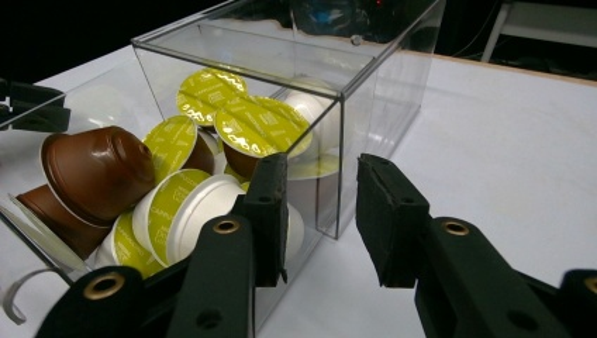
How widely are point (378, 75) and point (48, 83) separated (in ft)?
1.505

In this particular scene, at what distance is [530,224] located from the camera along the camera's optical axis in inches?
8.39

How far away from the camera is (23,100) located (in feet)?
0.919

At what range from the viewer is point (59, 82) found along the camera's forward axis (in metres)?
0.414

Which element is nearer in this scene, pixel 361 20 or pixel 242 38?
pixel 242 38

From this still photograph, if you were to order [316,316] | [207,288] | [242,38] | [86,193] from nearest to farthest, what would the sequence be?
1. [207,288]
2. [86,193]
3. [316,316]
4. [242,38]

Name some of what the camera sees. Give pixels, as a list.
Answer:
- clear box (341, 133)

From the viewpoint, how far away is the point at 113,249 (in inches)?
5.93

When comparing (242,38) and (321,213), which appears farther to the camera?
(242,38)

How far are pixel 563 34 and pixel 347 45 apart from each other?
1.690 metres

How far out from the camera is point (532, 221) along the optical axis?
21.4 centimetres

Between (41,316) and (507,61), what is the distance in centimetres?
224.9

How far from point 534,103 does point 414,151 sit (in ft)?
0.520

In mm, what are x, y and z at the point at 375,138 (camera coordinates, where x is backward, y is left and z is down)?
(-206, -52, -20)

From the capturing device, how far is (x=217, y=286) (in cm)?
5.3

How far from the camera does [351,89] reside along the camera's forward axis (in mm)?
137

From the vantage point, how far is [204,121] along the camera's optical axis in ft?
0.709

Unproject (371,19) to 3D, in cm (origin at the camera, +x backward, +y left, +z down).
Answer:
(-28.6, -6.8, -14.0)
